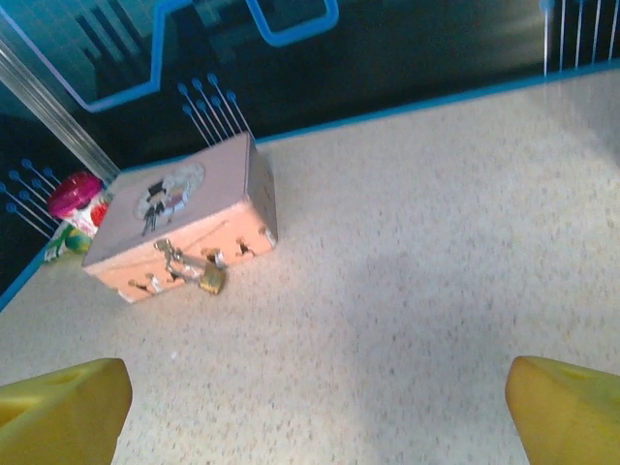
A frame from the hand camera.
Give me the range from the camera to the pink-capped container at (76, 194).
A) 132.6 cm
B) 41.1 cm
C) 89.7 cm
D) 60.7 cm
D
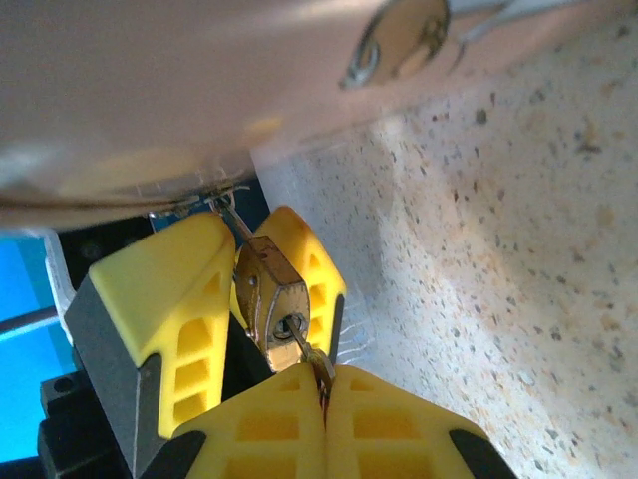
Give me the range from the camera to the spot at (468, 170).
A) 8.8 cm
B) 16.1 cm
A
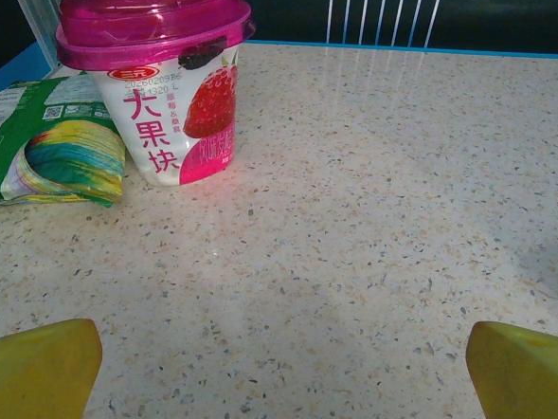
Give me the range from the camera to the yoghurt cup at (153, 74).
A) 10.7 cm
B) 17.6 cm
B
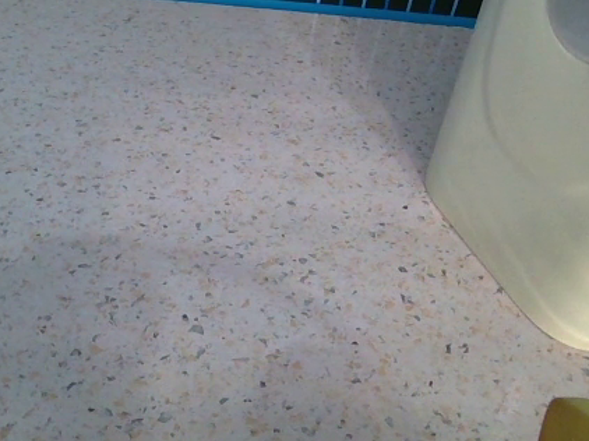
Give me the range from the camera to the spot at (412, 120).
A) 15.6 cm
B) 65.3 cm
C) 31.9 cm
C
